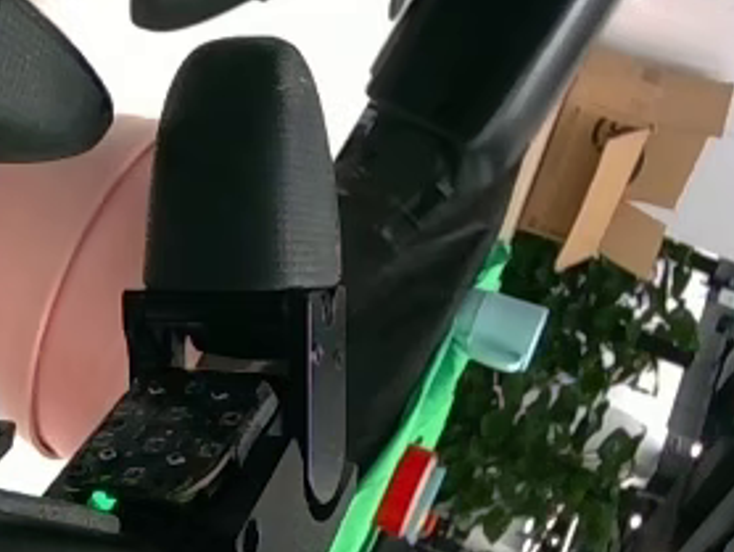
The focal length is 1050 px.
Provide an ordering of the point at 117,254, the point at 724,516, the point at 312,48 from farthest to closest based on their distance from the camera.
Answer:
the point at 724,516, the point at 312,48, the point at 117,254

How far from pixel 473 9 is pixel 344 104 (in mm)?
529

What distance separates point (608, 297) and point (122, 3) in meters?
3.441

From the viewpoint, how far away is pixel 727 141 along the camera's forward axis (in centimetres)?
237.9

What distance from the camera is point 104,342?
1.000 feet

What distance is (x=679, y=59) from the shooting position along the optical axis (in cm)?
226.6

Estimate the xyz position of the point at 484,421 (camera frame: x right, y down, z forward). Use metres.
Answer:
(0.403, 0.516, 3.763)

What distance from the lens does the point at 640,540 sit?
543.5cm

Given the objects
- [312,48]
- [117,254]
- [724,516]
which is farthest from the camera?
[724,516]

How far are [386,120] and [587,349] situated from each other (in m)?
3.622

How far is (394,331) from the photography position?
115.2cm

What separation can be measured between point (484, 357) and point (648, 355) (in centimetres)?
293.7

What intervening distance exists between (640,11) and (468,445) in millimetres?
1932

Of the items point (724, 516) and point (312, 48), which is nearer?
point (312, 48)

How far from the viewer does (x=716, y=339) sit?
5.268 metres

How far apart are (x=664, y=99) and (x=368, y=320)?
1.309m

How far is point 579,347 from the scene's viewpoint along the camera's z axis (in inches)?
148.96

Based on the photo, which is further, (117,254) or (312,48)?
(312,48)

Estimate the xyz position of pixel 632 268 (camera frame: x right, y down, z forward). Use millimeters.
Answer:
(587, -15, 2454)

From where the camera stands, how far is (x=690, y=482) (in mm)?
5413

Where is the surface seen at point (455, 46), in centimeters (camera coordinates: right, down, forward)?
(2.0, -5.4, 25.2)

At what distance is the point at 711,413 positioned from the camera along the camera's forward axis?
5324mm
